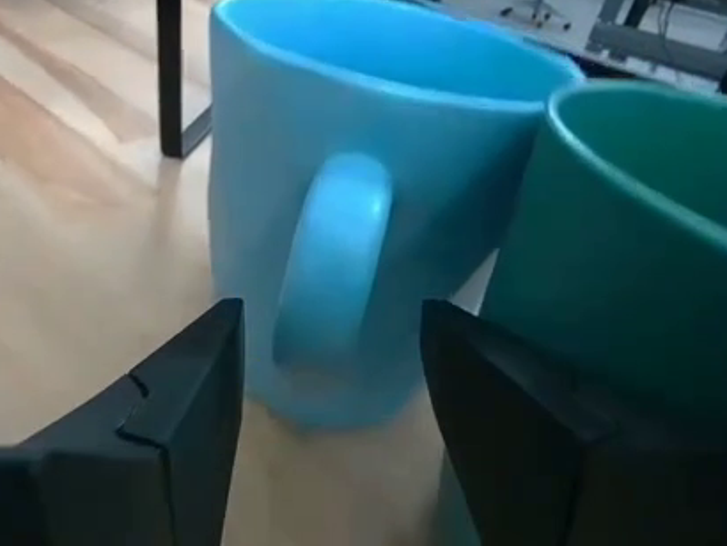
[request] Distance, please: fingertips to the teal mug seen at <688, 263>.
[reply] 5.9 centimetres.
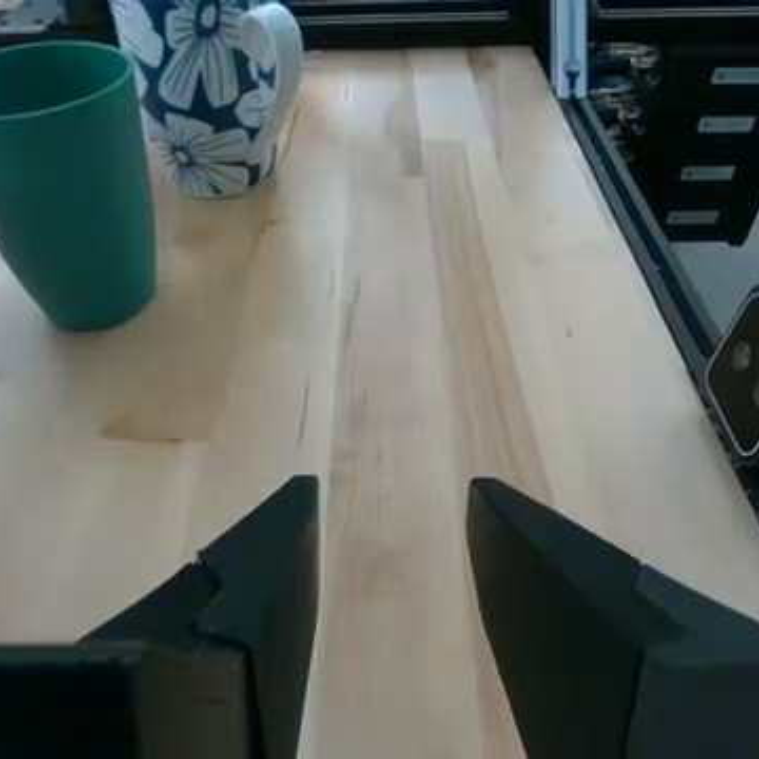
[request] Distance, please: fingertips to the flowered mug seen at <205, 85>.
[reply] 29.1 centimetres.
